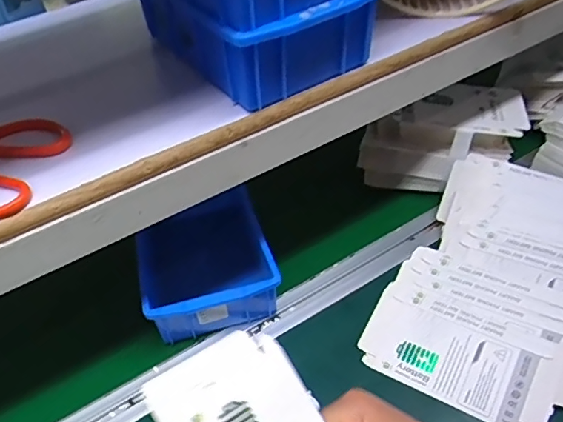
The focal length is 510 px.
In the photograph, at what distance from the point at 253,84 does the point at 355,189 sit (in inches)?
12.13

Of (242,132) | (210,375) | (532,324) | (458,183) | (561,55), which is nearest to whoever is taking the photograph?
(210,375)

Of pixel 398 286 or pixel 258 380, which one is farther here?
pixel 398 286

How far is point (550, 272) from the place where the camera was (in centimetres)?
50.0

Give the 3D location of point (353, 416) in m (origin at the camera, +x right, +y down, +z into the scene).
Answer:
(0.045, 0.130, 0.312)

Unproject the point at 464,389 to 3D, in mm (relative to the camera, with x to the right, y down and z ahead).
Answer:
(165, 161, 452)

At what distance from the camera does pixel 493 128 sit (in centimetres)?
60.3

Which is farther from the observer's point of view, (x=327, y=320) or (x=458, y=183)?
(x=458, y=183)

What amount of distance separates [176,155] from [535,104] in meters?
0.526

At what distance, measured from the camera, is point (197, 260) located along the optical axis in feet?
1.927

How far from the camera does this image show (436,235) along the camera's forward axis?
600 millimetres

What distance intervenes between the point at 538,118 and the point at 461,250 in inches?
10.75

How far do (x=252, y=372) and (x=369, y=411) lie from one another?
7.8 centimetres

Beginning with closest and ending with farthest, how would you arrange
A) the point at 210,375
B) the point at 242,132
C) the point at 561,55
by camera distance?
1. the point at 210,375
2. the point at 242,132
3. the point at 561,55

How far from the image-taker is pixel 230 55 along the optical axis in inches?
14.63

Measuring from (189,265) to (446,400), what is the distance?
0.309 metres

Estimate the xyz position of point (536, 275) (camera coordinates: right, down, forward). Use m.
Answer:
(0.251, 0.065, 0.504)

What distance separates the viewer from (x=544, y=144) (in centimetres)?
60.2

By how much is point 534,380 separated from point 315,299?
0.220m

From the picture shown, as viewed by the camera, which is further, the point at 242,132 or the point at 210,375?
the point at 242,132

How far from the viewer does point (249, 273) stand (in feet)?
1.951

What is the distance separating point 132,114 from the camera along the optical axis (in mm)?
533

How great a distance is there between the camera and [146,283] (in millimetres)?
499
